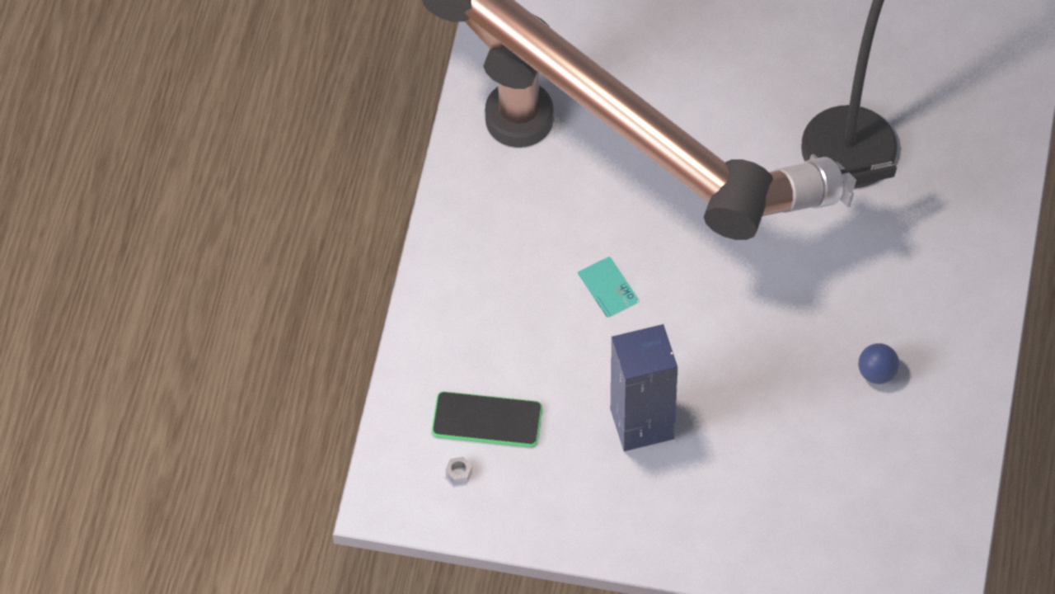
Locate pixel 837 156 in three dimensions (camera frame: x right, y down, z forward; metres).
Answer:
(0.442, -0.200, 5.338)

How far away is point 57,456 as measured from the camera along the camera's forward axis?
20.036 ft

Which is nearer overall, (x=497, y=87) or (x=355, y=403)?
(x=497, y=87)

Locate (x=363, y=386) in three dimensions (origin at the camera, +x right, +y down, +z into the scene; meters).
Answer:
(-0.269, 0.147, 6.167)

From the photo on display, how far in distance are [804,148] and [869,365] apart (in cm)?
38.1

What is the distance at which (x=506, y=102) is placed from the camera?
5315mm

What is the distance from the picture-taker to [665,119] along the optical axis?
5062 millimetres

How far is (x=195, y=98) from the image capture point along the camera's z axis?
21.183ft

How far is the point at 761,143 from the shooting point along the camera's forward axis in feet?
17.622

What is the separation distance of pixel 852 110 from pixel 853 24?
250 mm

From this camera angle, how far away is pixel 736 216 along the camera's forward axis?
5006mm

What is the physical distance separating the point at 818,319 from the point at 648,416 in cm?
32.5

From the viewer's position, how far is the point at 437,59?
6.492 meters

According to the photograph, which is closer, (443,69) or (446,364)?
(446,364)

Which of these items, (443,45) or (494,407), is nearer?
(494,407)

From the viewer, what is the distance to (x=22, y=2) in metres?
6.563

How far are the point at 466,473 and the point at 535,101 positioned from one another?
576 millimetres
